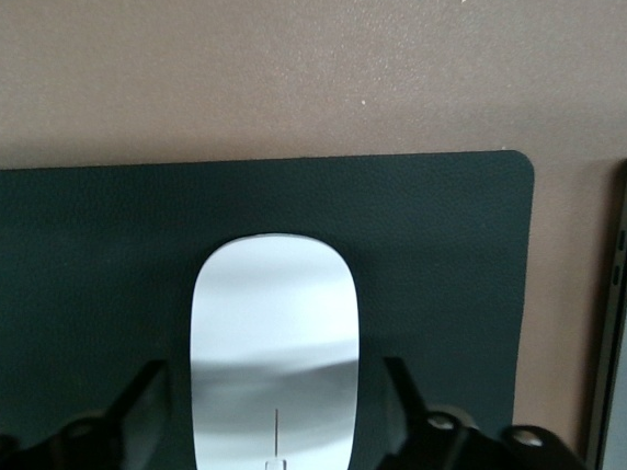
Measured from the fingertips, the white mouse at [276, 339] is 2.3 cm away.
